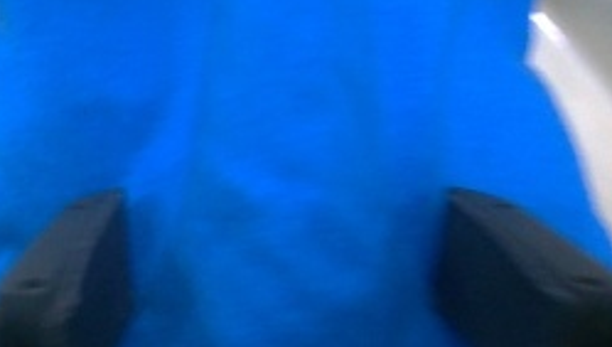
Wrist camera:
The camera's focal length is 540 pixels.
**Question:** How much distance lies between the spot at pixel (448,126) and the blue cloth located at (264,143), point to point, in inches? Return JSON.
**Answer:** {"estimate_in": 1.3}

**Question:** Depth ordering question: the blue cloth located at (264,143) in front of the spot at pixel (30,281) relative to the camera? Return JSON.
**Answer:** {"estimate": false}

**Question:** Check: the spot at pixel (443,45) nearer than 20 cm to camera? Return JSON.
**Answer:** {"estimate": true}

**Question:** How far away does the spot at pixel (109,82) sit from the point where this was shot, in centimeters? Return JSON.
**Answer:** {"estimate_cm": 9.3}

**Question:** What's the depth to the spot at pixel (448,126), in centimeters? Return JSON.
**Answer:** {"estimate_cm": 9.8}

